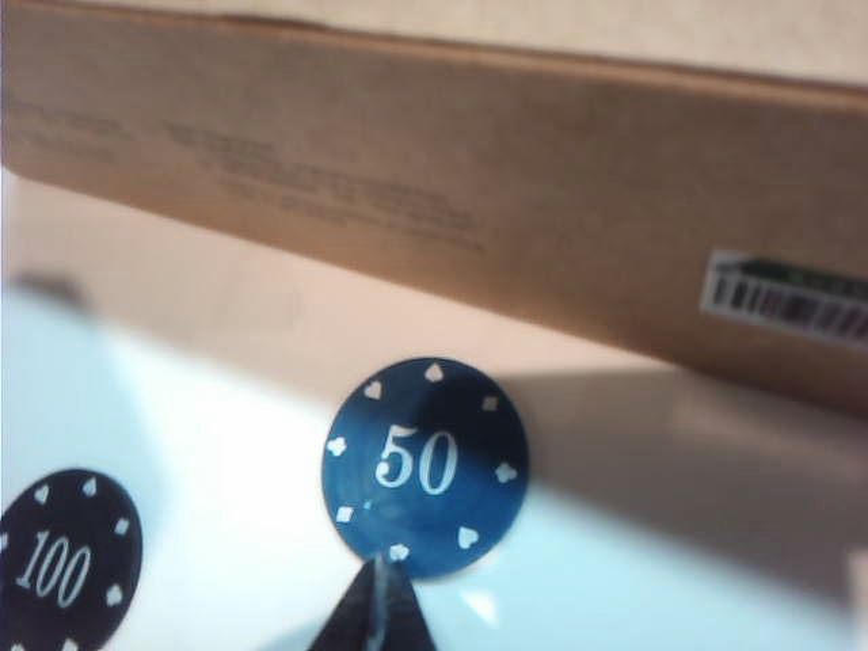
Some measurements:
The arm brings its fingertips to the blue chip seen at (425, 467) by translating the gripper one centimetre right, zero centimetres up and two centimetres forward.
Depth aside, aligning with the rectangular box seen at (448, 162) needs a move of one centimetre right and six centimetres up.
